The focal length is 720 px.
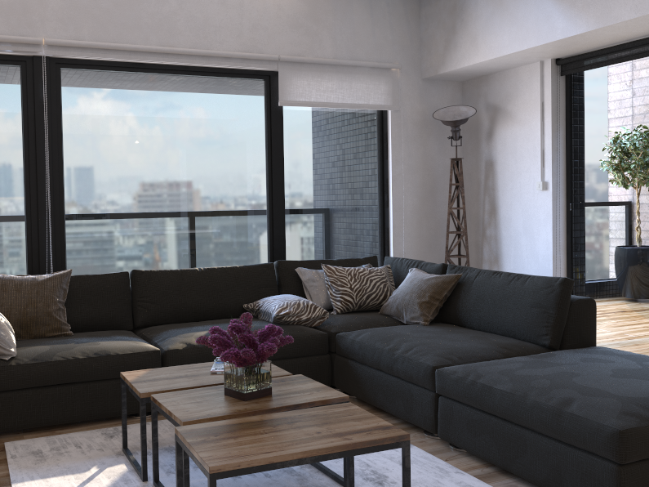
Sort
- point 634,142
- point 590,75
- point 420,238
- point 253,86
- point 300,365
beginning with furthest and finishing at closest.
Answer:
point 590,75 > point 634,142 > point 420,238 > point 253,86 > point 300,365

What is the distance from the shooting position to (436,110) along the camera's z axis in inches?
223

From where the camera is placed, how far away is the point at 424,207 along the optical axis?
585cm

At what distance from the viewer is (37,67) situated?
451 centimetres

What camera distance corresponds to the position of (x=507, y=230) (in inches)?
219

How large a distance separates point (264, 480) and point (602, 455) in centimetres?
124

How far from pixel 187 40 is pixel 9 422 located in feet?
9.09

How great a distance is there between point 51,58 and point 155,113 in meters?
0.75

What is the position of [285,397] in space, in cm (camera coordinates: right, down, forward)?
(-15, 58, 272)

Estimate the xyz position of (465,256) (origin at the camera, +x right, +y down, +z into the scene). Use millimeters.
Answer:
(1089, 97, 5649)

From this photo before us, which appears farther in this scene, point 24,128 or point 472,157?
point 472,157

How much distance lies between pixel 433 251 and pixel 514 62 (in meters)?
1.60

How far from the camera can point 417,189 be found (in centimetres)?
582

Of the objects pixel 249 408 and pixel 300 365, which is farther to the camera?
pixel 300 365

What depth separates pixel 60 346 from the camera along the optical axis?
3605mm

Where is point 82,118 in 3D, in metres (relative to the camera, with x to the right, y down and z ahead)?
(-1.60, -0.82, 4.70)

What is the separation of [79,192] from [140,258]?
23.8 inches

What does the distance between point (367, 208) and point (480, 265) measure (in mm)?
1023

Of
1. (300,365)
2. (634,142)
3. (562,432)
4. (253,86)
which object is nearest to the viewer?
(562,432)

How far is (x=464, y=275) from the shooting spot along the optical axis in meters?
4.26

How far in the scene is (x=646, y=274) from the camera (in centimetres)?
769

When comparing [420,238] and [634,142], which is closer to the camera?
[420,238]

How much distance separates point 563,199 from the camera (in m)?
5.19
